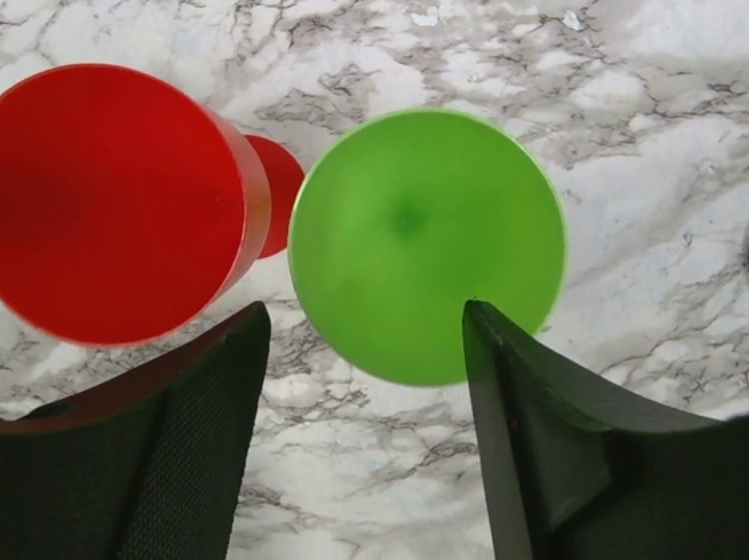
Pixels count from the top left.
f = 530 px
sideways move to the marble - 6 inches to the right
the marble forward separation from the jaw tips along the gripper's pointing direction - 8 inches
